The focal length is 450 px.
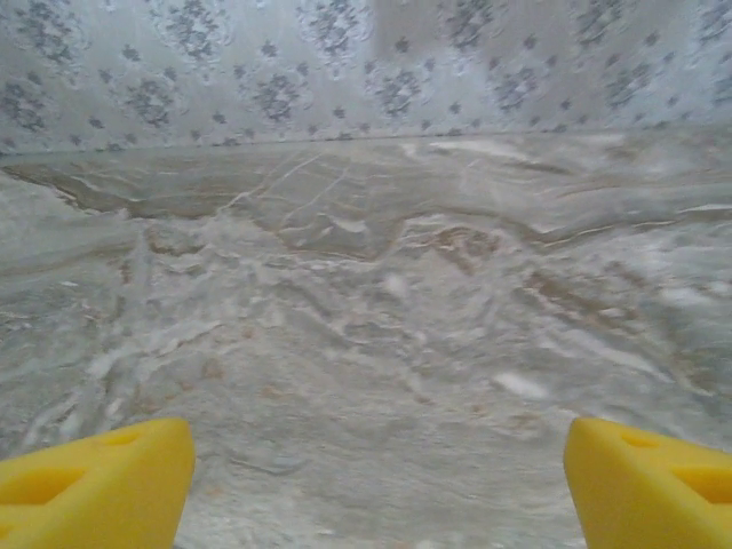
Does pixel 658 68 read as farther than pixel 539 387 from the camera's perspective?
Yes

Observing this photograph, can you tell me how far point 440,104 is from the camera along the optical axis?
0.44 meters

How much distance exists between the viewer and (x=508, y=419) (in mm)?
278

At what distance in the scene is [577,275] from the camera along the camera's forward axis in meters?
0.35

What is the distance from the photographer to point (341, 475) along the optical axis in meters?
0.26

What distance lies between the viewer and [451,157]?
1.400 ft

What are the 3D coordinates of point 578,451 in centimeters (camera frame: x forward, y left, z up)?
(8.5, -3.9, -3.4)

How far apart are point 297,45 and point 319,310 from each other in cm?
23.5

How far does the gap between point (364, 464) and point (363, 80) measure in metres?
0.33

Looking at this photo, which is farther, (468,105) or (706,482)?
(468,105)

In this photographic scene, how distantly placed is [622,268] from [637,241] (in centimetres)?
3.5

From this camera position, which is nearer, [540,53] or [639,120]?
[540,53]

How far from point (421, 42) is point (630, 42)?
197 millimetres

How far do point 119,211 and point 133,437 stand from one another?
0.35 metres

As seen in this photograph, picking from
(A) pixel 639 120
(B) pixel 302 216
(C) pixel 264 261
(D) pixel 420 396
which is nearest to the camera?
(D) pixel 420 396

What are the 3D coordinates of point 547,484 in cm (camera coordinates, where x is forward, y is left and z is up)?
(25.5, -10.1, -12.0)

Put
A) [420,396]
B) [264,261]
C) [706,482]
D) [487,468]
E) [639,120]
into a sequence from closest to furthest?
[706,482]
[487,468]
[420,396]
[264,261]
[639,120]

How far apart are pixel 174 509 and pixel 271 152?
15.01 inches

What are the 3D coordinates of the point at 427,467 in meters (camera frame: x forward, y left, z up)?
(0.260, -0.032, -0.112)

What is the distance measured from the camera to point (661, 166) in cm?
42.5

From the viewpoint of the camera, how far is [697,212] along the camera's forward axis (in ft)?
1.28

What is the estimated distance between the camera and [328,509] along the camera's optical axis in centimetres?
24.6

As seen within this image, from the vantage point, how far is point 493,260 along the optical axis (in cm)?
35.3
